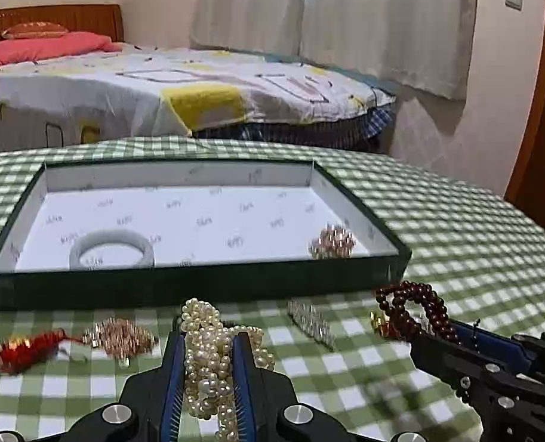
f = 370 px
Operator: How much more remote from the camera is pixel 310,145 than pixel 219,154?
[A] 332 mm [B] 644 mm
Robot: [B]
Operator: Determine whether pixel 163,402 is located at a distance greater than 200 mm from the camera.
[A] No [B] Yes
Robot: [A]
Operator: What's the range from the camera to pixel 342,340?
[A] 361 mm [B] 243 mm
Robot: [B]
Operator: Which one is more distant from the lens: pixel 406,346 or pixel 345,112?
[A] pixel 406,346 [B] pixel 345,112
Robot: [B]
Operator: Check: pixel 353,336 nearer than 520 mm to camera?
[A] No [B] Yes
Robot: [B]
Operator: Estimate how far pixel 219,154 lies from pixel 342,340 in the physical scene.
[A] 332 mm [B] 190 mm
Robot: [A]
